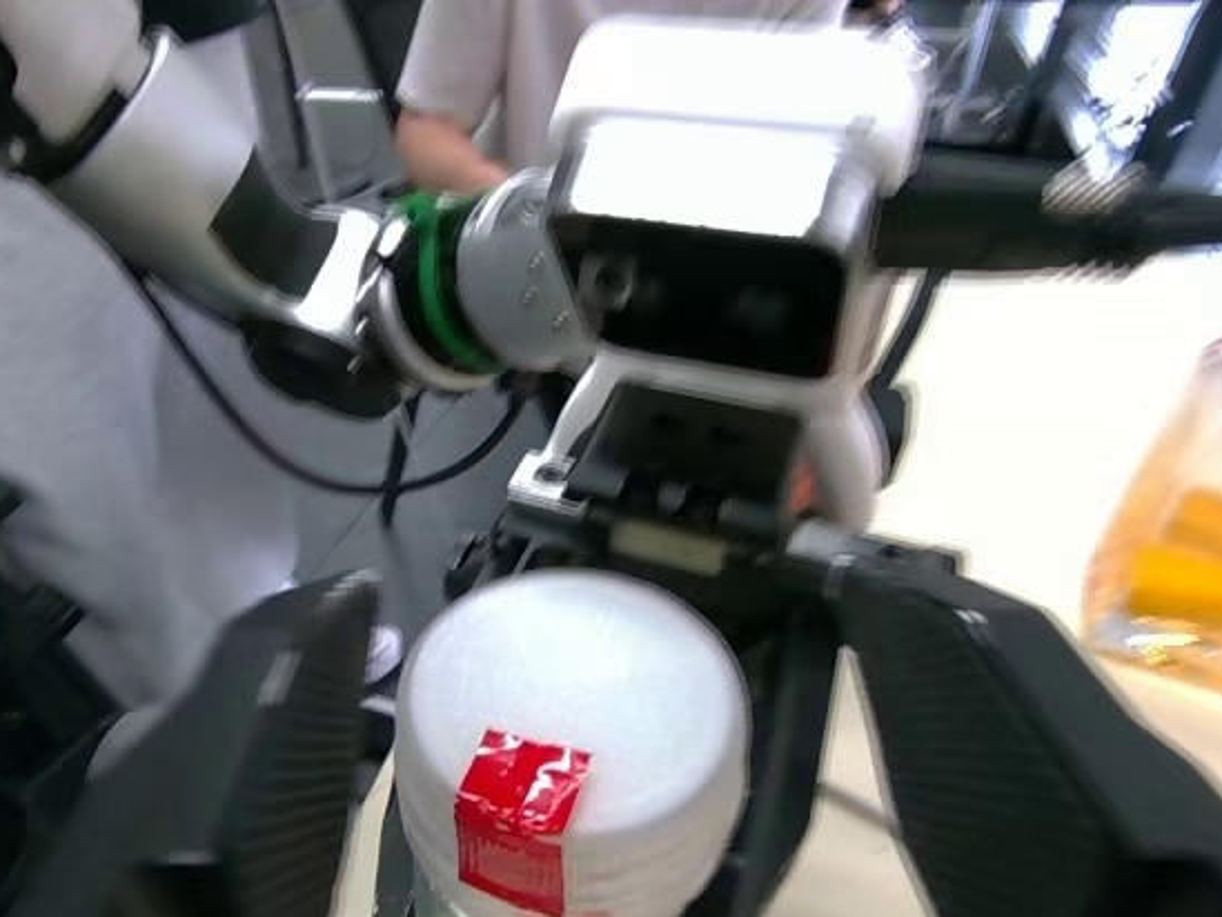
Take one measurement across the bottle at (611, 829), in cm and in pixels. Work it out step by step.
Physical span ≈ 3.5 cm
Endpoints: (402, 812), (728, 840)
Span in the image = √((728 − 402)² + (840 − 812)²) = 327 px
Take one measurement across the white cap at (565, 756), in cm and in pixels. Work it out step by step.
Physical span ≈ 3.7 cm
Endpoints: (397, 756), (746, 756)
Span in the image = 746 − 397 = 349 px
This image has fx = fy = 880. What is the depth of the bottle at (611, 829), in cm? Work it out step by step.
Depth = focal length × physical span / span in the image = 880 × 3.5 / 327 = 9.4 cm
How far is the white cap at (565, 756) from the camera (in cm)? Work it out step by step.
Depth = focal length × physical span / span in the image = 880 × 3.7 / 349 = 9.3 cm
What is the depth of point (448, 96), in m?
0.921
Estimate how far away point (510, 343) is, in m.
0.298
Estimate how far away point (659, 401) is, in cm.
14.9
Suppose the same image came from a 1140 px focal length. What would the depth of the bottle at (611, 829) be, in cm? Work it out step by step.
Depth = focal length × physical span / span in the image = 1140 × 3.5 / 327 = 12.2 cm
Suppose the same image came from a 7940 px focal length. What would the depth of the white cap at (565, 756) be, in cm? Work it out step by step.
Depth = focal length × physical span / span in the image = 7940 × 3.7 / 349 = 84.2 cm
